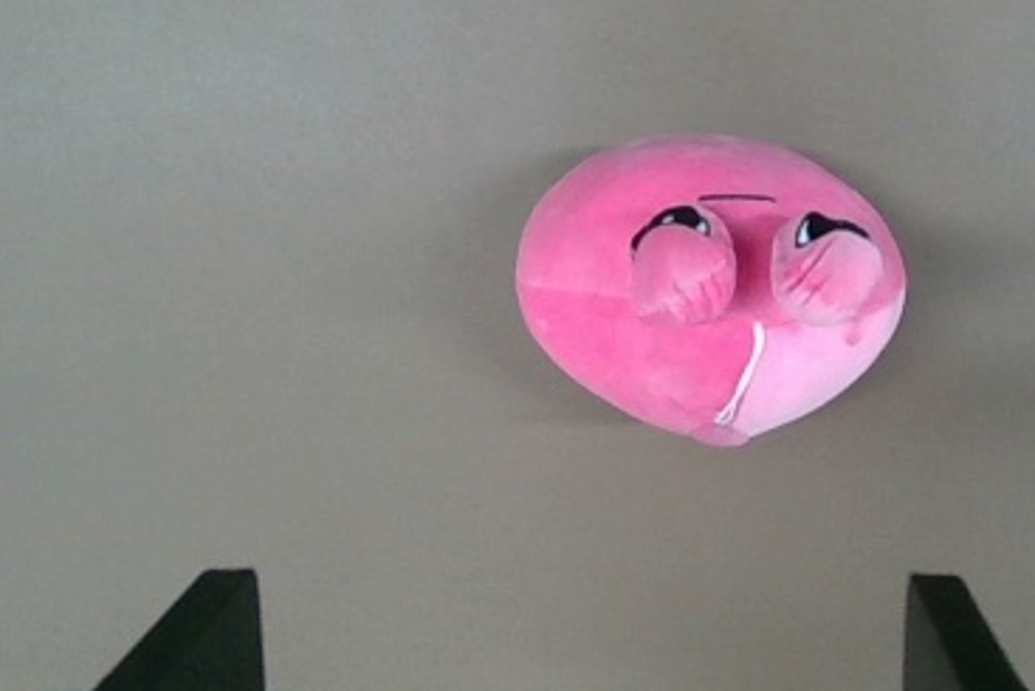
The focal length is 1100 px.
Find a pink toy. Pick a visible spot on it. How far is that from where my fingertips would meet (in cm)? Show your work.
Where the fingertips would meet: at (583, 639), depth ≈ 16.4 cm
Pink toy: at (689, 314), depth ≈ 44.0 cm
Forward = object depth - fingertip depth = 44.0 - 16.4 = 27.6 cm
Right of the fingertips ≈ 2.5 cm
Down from the fingertips ≈ -2.7 cm
Distance = √(forward² + right² + down²) = √(27.6² + 2.5² + (-2.7)²) = 27.8 cm
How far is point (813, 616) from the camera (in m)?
0.642
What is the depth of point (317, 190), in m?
0.616
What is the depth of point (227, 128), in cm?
61.2
